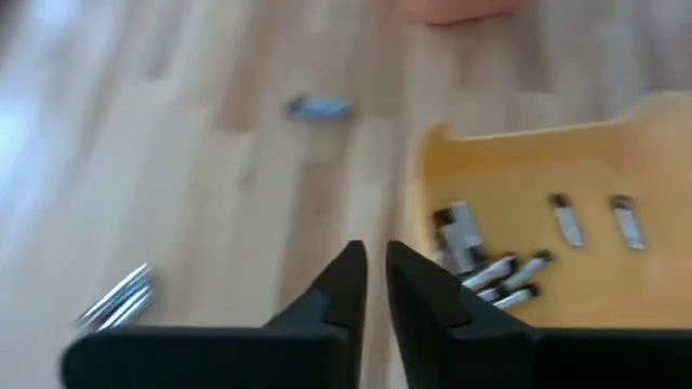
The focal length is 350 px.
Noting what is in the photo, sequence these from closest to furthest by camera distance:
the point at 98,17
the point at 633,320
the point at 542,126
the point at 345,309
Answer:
the point at 345,309, the point at 633,320, the point at 542,126, the point at 98,17

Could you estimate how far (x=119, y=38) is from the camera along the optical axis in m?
0.332

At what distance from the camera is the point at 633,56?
0.337 meters

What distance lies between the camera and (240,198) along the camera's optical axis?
0.930ft

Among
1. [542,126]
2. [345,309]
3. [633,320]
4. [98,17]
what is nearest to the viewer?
[345,309]

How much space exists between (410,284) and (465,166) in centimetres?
22.5

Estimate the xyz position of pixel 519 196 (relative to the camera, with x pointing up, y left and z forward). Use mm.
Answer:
(1, -142, 289)

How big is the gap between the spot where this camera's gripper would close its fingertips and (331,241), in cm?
16.7

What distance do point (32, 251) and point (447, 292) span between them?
32.7 cm

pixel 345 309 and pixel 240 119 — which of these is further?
pixel 240 119

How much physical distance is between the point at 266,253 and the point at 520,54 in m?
0.299

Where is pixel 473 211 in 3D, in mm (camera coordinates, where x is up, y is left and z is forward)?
(-11, -101, 284)

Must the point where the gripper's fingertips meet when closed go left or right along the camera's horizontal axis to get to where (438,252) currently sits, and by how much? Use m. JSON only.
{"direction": "right", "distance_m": 0.059}

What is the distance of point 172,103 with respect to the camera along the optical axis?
1.018ft

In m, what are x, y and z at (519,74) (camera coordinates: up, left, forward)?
(0.117, -0.162, 0.328)

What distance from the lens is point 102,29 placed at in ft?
1.097

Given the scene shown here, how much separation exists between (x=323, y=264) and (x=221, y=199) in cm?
9.9

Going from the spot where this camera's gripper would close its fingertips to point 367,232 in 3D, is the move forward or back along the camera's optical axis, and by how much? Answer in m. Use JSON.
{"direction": "forward", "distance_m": 0.167}

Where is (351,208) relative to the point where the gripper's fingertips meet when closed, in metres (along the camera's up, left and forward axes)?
(0.011, 0.007, 0.173)

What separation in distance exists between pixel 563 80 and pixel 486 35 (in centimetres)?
8.5

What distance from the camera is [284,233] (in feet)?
0.903

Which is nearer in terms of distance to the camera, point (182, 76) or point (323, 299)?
point (323, 299)

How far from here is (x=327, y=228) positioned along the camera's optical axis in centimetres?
27.7

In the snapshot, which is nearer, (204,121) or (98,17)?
(204,121)

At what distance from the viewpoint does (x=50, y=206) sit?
0.910ft

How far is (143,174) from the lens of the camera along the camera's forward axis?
0.945 feet

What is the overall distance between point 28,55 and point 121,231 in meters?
0.205
